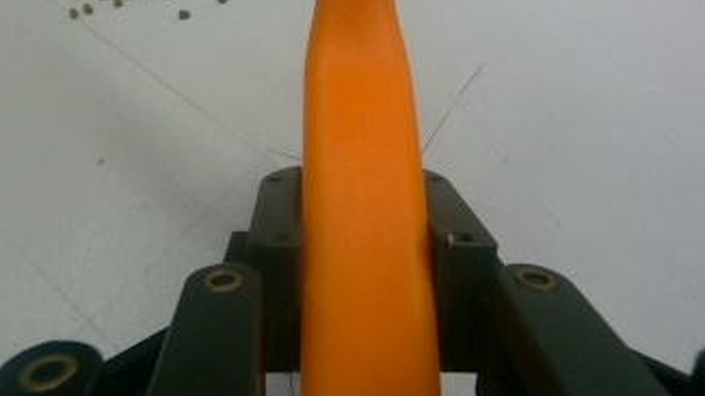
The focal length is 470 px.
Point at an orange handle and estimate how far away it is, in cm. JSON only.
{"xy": [370, 362], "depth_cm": 7.2}
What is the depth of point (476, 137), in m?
0.217
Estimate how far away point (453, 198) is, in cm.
9.2
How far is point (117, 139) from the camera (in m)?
0.204
